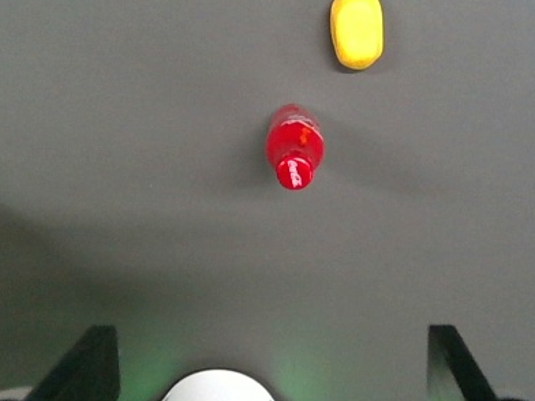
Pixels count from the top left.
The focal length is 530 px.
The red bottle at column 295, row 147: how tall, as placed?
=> I'd say 18.7 cm.
